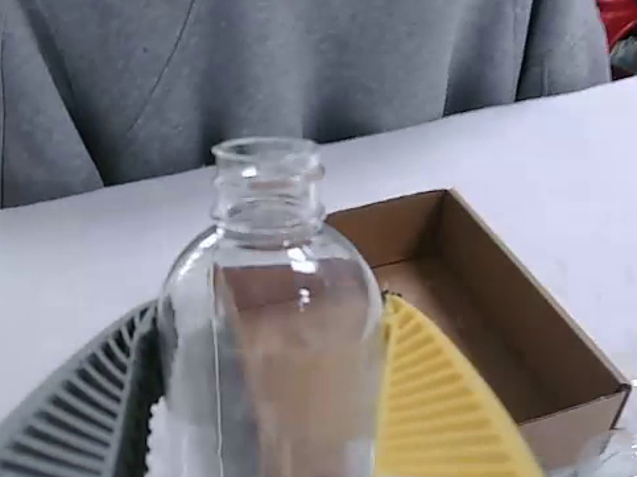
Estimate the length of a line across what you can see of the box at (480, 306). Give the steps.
Real size: about 16.8 cm
Edges: (384, 201), (596, 434)
Size in pixels = sqrt((596 - 384)^2 + (434 - 201)^2) = 315 px
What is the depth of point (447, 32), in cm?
49.7
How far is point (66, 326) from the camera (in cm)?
39.7
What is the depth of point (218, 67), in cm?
48.4
